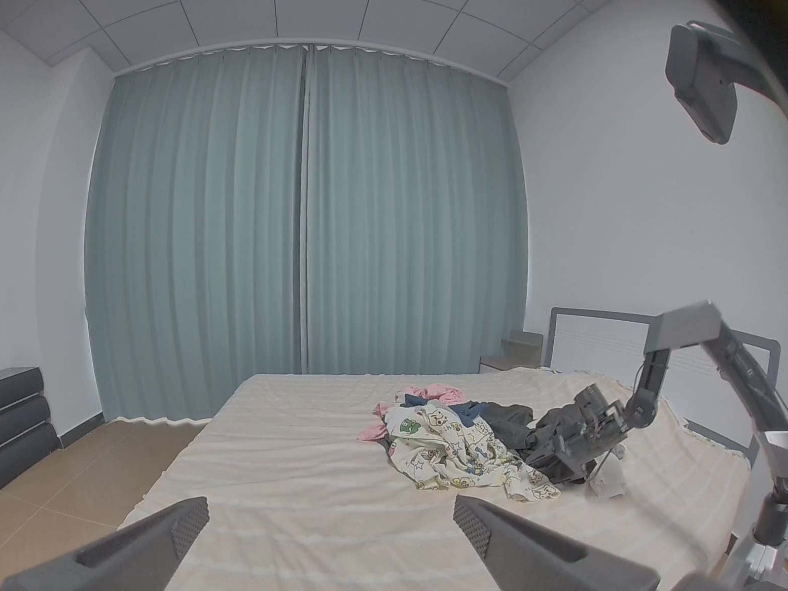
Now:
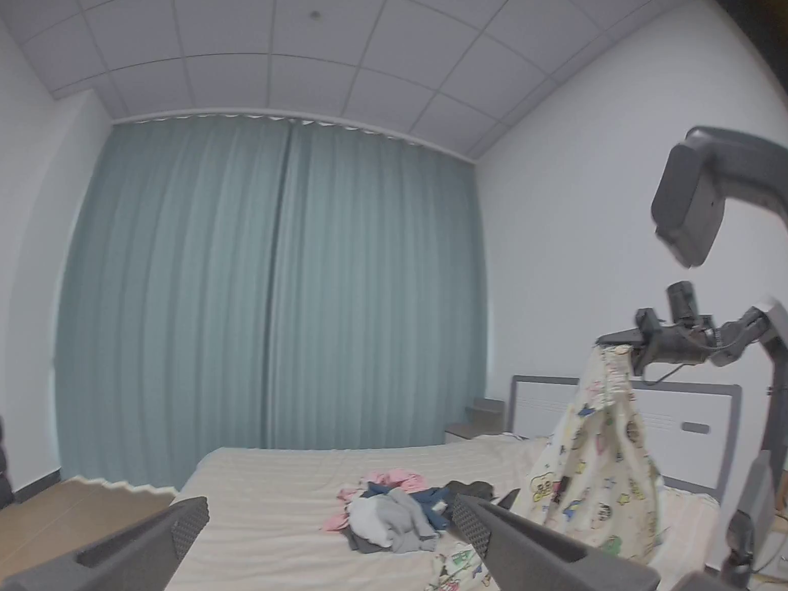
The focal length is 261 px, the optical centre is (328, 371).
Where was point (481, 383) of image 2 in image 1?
[519, 315]
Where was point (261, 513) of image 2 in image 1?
[298, 426]
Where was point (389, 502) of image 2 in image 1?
[427, 413]
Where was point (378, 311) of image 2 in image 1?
[410, 235]
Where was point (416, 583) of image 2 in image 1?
[454, 489]
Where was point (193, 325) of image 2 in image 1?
[222, 259]
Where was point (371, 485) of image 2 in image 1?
[408, 397]
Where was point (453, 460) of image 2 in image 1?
[490, 387]
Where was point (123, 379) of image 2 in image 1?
[157, 320]
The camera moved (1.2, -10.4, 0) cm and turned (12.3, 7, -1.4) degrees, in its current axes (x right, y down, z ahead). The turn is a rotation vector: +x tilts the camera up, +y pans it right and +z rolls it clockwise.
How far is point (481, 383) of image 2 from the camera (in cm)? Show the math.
In image 1: (519, 315)
Lens distortion: too large to triangulate
Depth by eye ≈ 195.0 cm
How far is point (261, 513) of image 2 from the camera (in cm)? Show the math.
In image 1: (298, 426)
Lens distortion: too large to triangulate
Depth by eye ≈ 75.1 cm
